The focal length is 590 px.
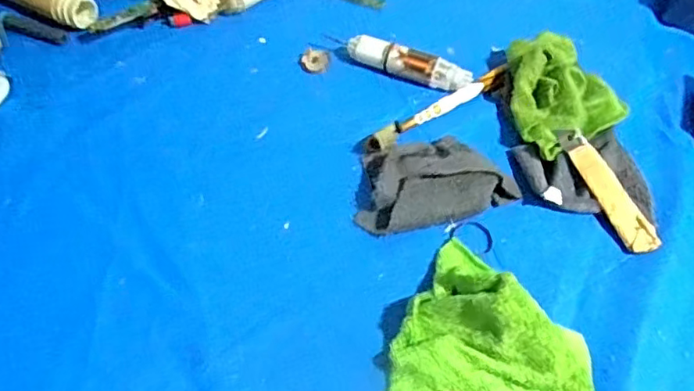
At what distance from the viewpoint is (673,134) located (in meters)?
0.482

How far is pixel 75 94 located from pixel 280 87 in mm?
170

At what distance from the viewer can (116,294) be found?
0.384m

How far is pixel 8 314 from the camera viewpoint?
371 millimetres

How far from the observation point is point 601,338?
1.213 ft

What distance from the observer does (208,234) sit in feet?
1.350

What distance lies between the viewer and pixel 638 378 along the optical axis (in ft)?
1.155

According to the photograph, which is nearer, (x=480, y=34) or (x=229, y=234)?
(x=229, y=234)

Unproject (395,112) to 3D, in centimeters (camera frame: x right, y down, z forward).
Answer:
(4.0, -6.8, 48.7)

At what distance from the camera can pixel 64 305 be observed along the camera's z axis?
0.379m

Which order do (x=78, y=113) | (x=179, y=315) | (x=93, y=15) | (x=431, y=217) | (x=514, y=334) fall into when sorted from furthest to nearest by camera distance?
(x=93, y=15) → (x=78, y=113) → (x=431, y=217) → (x=179, y=315) → (x=514, y=334)

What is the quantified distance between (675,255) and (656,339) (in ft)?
0.238

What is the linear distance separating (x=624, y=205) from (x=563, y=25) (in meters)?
0.230

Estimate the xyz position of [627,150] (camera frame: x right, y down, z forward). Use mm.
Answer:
(220, -35, 463)

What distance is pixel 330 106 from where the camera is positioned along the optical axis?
0.491 m

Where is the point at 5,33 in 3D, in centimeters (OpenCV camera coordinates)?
(-29.6, -14.1, 51.2)

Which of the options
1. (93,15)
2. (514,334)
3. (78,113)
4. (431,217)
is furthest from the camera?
(93,15)

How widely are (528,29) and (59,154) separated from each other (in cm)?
43.1

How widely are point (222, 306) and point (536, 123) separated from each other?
275 millimetres

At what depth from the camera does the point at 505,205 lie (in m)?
0.436

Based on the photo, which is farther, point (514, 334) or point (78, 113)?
point (78, 113)

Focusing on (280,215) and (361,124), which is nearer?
(280,215)

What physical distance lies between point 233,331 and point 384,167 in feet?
0.517
